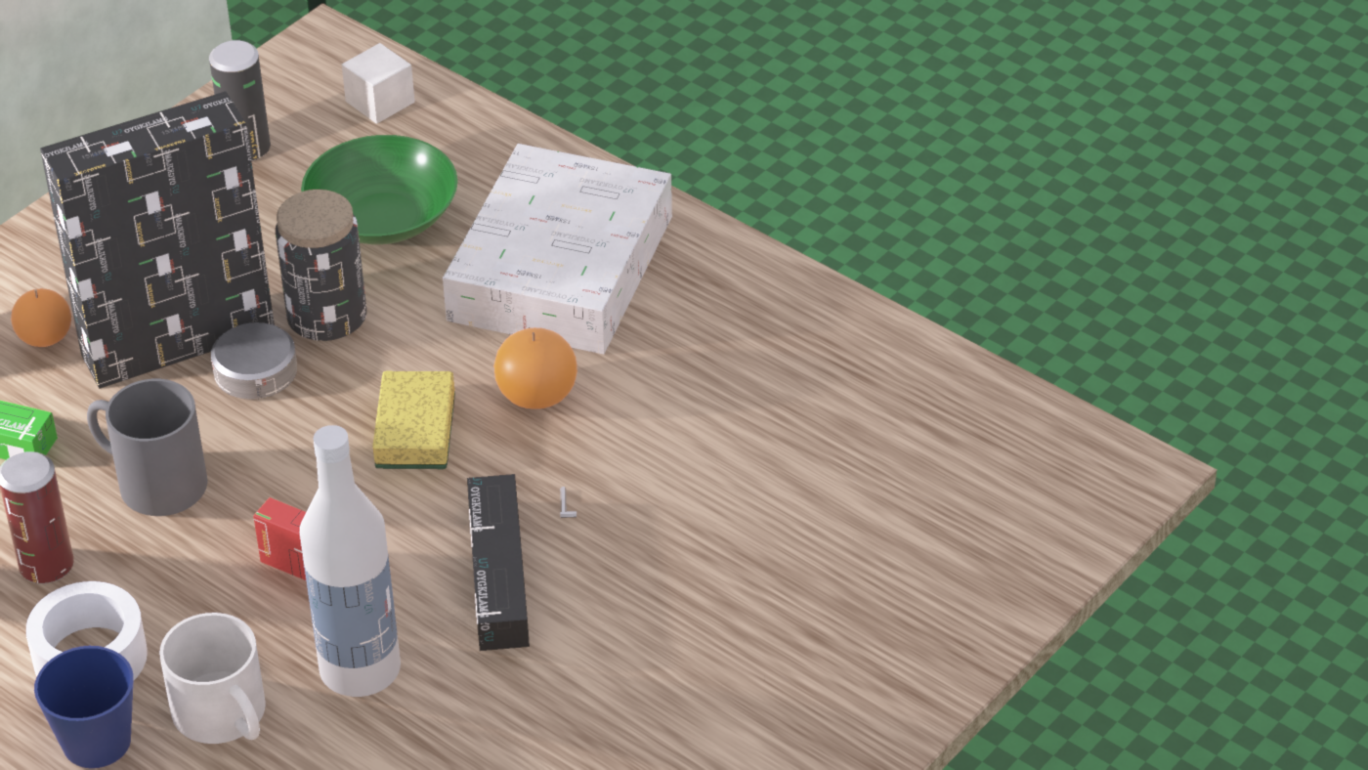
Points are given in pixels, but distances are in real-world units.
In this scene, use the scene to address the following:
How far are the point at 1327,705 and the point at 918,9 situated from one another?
1510 millimetres

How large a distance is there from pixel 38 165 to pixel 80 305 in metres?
0.594

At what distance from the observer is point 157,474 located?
3114 millimetres

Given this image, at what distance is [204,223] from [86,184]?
0.472ft

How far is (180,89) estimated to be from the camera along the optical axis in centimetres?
390.5

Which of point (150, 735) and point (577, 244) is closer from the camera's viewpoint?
point (150, 735)

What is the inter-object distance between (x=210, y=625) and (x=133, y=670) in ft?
0.315

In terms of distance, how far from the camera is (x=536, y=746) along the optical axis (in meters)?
2.937

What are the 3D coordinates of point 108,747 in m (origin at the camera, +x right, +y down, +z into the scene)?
(-0.519, 0.327, 2.906)

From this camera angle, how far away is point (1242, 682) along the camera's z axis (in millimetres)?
4077

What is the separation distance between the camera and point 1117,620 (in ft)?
13.632

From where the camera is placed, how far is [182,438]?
10.171 ft

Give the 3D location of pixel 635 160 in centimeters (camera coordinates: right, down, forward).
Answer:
(-7.3, -33.7, 483.4)

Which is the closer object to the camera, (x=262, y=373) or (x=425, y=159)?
(x=262, y=373)

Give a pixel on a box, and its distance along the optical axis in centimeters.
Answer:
(559, 246), 333.9 centimeters

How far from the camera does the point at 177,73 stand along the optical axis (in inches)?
153.04

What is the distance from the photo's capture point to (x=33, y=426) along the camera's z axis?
10.475 ft

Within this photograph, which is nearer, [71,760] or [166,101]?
[71,760]
